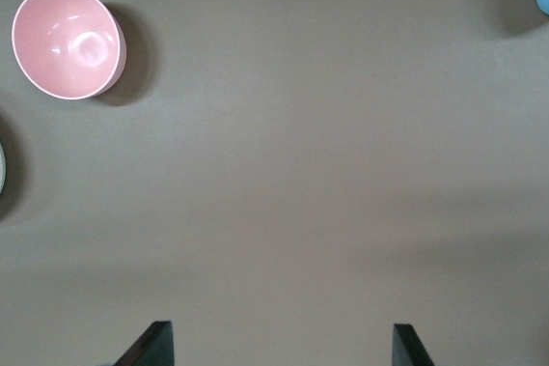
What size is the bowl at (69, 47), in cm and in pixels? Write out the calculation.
Physical size ≈ 13.6 cm
Edges: (30, 80), (104, 6)
Apparent size = √((104 - 30)² + (80 - 6)²) = 105 px
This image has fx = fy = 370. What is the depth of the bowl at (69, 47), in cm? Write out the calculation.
Depth = focal length · physical size / apparent size = 370 · 13.6 / 105 = 47.9 cm
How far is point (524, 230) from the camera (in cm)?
53.6
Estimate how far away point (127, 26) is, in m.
0.503
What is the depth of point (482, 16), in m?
0.489
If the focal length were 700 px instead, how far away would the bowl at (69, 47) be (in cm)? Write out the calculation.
Depth = focal length · physical size / apparent size = 700 · 13.6 / 105 = 90.7 cm
